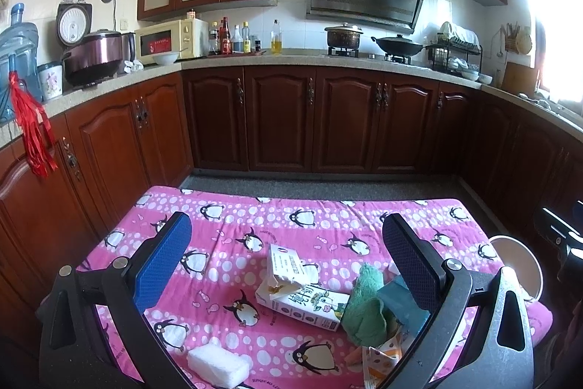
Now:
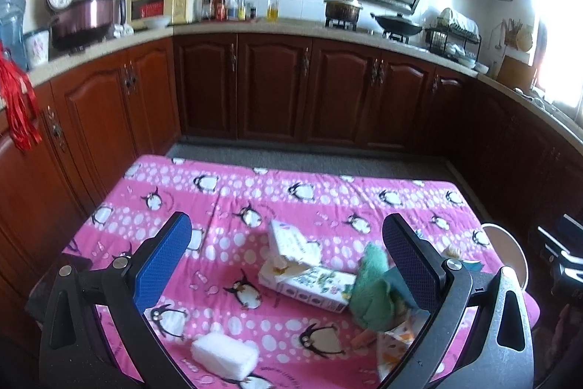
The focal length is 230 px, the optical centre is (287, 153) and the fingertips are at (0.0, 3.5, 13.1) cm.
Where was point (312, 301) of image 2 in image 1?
[306, 319]
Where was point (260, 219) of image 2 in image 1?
[261, 244]
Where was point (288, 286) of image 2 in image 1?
[282, 304]
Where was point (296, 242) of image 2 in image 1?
[291, 263]
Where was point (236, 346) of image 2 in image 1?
[230, 357]
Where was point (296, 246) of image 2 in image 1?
[291, 267]
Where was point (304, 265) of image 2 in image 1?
[297, 284]
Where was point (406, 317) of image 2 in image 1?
[396, 334]
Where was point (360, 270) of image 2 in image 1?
[354, 289]
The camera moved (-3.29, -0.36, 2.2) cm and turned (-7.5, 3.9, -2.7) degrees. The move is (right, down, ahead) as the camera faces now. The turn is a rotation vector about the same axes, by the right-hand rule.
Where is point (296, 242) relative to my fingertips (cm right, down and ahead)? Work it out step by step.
In image 1: (291, 263)
Lens distortion: small
Corrected for the turn = (291, 263) rotated by (7.5, -3.9, 2.7) degrees = (271, 228)
Parallax in x = 271 - 296 = -25 px
Pixels from centre = 271 - 287 = -16 px
Depth = (focal length × move right - pixels from centre × move ahead) / parallax = (230 × (-3.29) - (-16) × 2.2) / (-25) = (-756.7 - (-35.2)) / (-25) = -721.5 / (-25) = 28.9 cm
Right of the camera ≈ 1.2 cm
Down from the camera ≈ 11.8 cm
From the fingertips = (right, down, depth) - fingertips = (1.2, 11.8, 28.9) - (0.0, 3.5, 13.1) = (1.2, 8.3, 15.8) cm
Between the fingers? no
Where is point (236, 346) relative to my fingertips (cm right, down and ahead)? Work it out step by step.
In image 1: (230, 357)
Lens distortion: too large to triangulate
Depth by eye ≈ 16.7 cm
Right of the camera ≈ -5.2 cm
Down from the camera ≈ 19.5 cm
From the fingertips = (right, down, depth) - fingertips = (-5.2, 19.5, 16.7) - (0.0, 3.5, 13.1) = (-5.2, 16.0, 3.6) cm
Between the fingers? no
